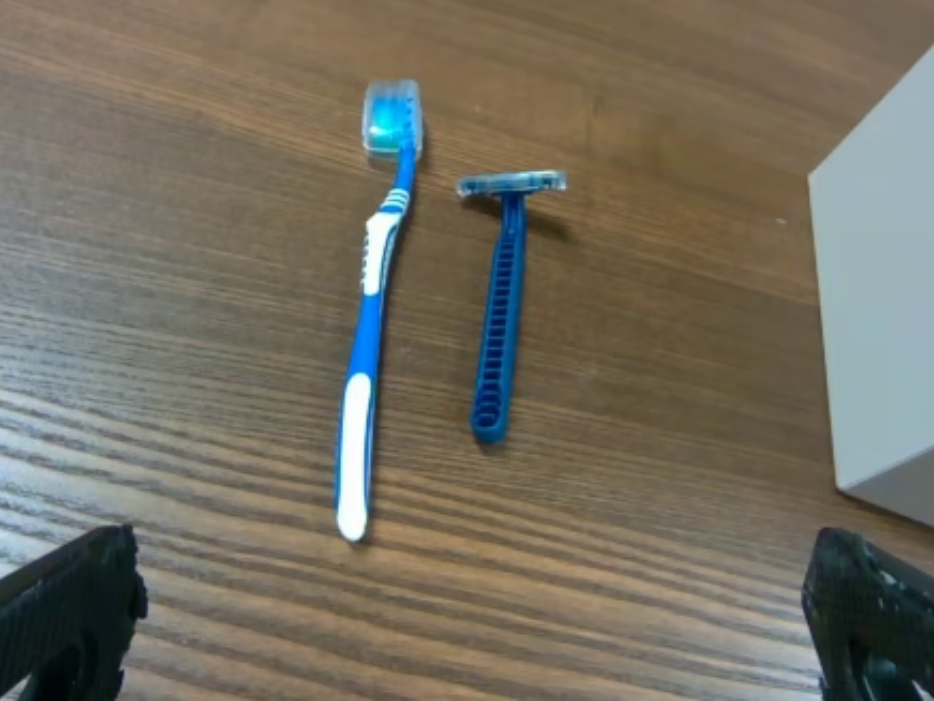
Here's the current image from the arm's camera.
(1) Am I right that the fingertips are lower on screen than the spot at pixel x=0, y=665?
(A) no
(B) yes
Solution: A
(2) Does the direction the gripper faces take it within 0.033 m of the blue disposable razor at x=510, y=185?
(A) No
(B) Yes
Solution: B
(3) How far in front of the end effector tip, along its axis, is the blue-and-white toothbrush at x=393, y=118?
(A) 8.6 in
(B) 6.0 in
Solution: A
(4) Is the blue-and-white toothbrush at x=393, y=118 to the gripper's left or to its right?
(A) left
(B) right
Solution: A
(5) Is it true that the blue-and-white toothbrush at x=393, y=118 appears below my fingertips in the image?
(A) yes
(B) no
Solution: B
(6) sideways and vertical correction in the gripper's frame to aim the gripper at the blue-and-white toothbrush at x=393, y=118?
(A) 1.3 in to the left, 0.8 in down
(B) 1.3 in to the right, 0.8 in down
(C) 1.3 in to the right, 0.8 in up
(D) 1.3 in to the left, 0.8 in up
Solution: D
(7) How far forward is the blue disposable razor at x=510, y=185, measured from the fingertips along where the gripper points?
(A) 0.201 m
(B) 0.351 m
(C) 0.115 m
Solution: A
